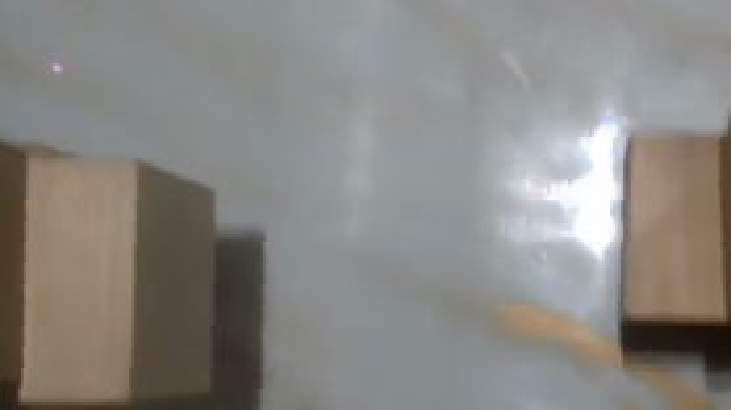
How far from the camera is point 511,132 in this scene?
40.2 centimetres

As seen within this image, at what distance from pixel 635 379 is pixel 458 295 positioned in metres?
0.066

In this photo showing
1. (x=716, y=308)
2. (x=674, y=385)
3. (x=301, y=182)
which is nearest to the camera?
(x=716, y=308)

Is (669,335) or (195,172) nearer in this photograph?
(669,335)

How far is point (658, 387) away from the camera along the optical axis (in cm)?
38.3

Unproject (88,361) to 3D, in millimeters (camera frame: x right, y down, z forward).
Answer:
(-65, 38, 297)

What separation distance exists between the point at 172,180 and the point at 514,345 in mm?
132

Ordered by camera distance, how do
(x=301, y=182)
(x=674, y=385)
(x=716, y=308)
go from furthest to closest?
1. (x=301, y=182)
2. (x=674, y=385)
3. (x=716, y=308)

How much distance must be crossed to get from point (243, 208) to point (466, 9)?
101mm

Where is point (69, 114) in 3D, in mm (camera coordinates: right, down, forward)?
(-98, -30, 430)

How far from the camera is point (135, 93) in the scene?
42.6 centimetres

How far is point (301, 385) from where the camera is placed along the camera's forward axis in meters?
0.405

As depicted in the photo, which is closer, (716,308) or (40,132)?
(716,308)

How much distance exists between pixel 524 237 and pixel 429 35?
76mm

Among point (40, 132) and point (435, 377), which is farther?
point (40, 132)

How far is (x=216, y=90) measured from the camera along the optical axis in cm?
42.1

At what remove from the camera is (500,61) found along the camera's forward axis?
1.329 feet

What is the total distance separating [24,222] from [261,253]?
0.118m

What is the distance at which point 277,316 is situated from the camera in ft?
1.342

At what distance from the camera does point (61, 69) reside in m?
0.432

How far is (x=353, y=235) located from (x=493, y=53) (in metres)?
0.077

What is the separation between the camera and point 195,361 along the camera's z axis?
1.104 ft

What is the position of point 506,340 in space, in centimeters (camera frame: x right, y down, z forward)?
(4.6, 4.5, 39.4)
